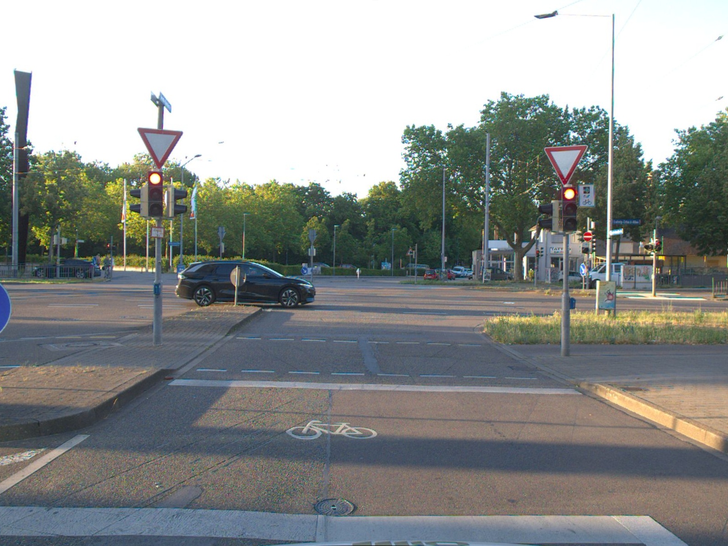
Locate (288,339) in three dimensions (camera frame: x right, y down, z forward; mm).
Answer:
(-1632, 1367, 15821)

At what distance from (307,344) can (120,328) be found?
18.7 ft

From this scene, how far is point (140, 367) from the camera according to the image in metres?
10.5

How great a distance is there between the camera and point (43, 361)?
1182cm

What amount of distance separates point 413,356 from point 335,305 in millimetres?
13945

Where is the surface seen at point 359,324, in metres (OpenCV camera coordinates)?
(-0.12, 1.35, 20.22)

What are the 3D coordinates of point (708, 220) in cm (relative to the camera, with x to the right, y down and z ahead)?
(2868, -412, 6079)

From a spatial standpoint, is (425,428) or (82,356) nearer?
(425,428)

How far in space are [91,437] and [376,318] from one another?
15.9 metres

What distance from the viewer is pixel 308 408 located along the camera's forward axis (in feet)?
27.4

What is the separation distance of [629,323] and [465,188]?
4487 centimetres

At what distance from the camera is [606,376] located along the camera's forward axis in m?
11.3

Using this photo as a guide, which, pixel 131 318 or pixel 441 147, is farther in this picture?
pixel 441 147

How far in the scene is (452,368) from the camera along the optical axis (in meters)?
12.2

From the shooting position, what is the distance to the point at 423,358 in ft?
44.1

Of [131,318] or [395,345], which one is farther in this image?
[131,318]

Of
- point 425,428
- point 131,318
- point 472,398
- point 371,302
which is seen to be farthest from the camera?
point 371,302

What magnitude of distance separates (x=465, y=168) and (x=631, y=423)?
5743 cm

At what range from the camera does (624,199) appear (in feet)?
192

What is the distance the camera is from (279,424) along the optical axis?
748 centimetres

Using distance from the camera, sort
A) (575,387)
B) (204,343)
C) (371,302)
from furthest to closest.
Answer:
(371,302) > (204,343) > (575,387)

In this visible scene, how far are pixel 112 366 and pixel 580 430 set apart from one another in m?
6.89

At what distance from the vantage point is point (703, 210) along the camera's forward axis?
2386 inches
